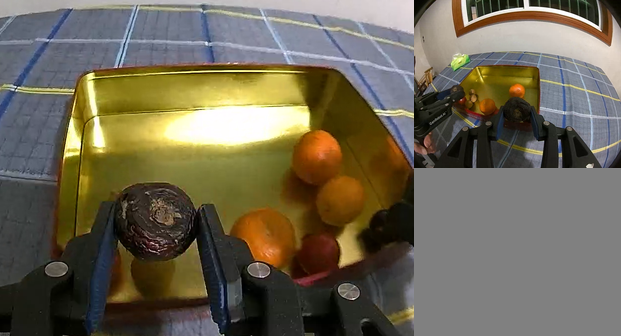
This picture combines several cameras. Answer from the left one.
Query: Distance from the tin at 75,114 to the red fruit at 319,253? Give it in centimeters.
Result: 18.5
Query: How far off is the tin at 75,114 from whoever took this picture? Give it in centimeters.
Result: 19.7
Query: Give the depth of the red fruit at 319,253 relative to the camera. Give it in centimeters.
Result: 17.2
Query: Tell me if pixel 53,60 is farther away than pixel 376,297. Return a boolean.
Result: True
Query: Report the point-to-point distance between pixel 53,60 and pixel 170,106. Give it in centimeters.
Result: 16.8
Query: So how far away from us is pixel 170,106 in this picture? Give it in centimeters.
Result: 26.0
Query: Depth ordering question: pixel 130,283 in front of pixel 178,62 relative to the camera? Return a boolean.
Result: True
